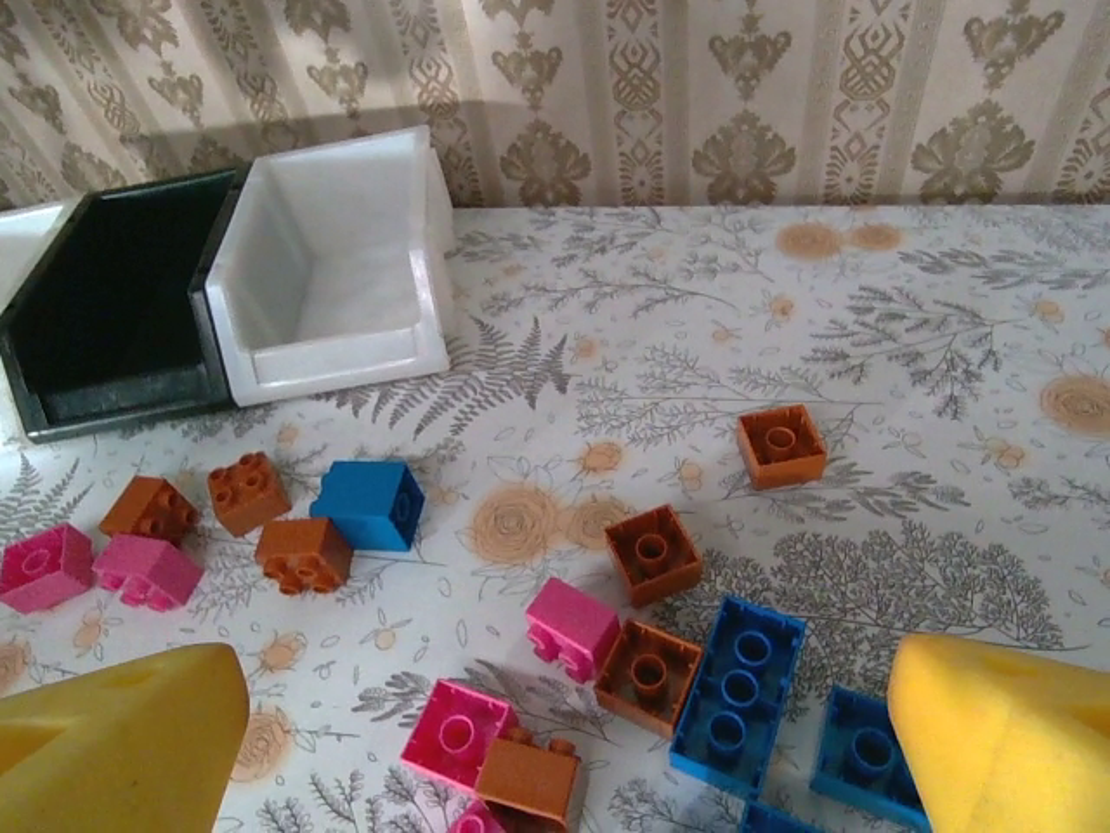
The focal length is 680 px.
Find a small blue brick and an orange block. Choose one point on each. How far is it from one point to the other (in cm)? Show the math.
Small blue brick: at (372, 502), depth ≈ 31.0 cm
Orange block: at (302, 554), depth ≈ 29.7 cm
Offset across the image ≈ 3.5 cm
Depth offset = 31.0 - 29.7 = 1.3 cm
Total distance = sqrt(offset across the image^2 + depth offset^2) = sqrt(3.5^2 + 1.3^2) = 3.7 cm
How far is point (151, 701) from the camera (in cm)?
7.5
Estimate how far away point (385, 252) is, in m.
0.486
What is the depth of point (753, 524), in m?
0.309
